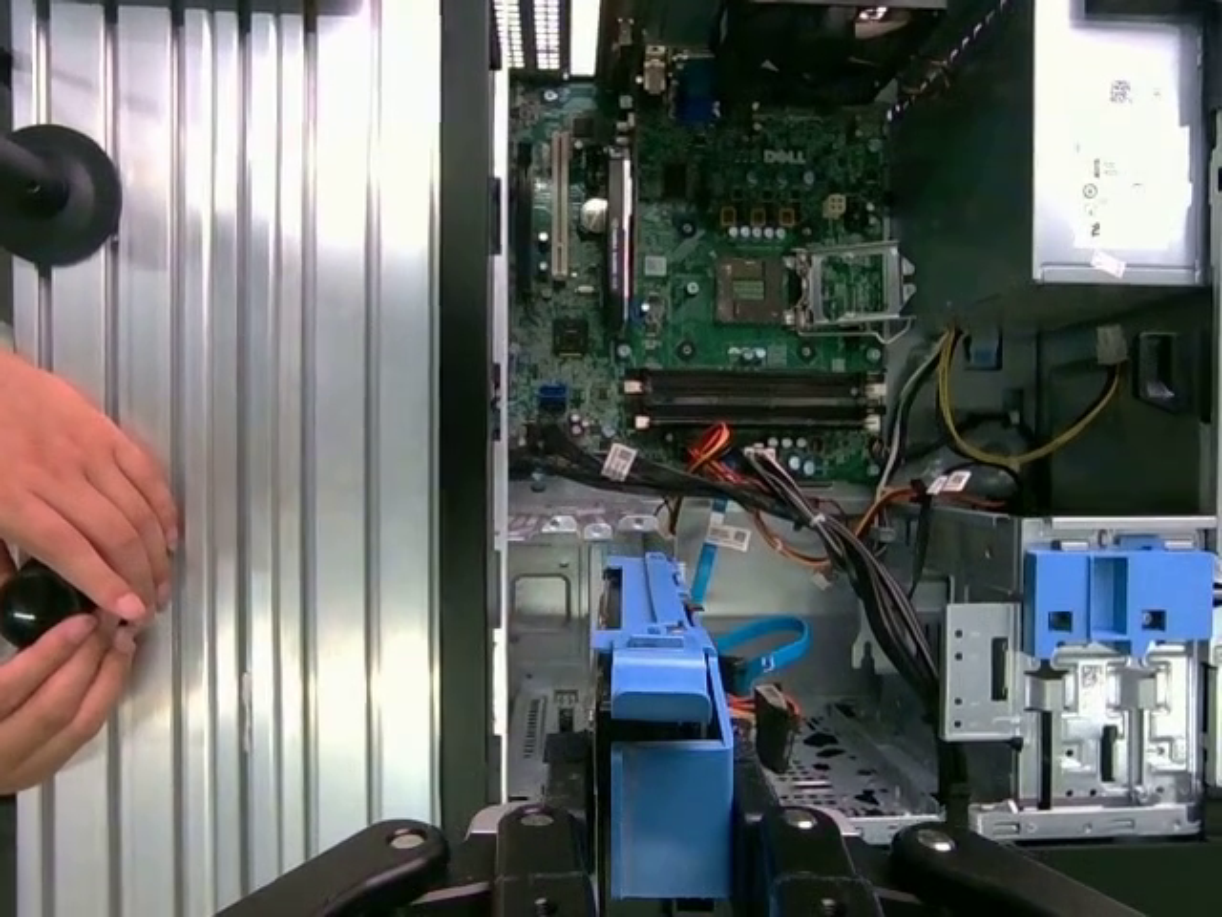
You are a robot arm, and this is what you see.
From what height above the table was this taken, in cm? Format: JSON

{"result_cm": 47.8}

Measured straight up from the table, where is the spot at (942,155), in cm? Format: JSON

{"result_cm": 7.0}

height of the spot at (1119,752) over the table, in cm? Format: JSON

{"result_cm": 15.5}

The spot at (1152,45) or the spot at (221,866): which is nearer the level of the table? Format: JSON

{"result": "spot at (221,866)"}

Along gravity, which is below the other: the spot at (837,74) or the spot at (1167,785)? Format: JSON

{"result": "spot at (837,74)"}

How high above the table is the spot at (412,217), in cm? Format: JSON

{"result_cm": 0.0}

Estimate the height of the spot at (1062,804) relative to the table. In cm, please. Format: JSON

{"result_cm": 15.5}

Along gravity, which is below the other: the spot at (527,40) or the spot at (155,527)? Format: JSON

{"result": "spot at (155,527)"}

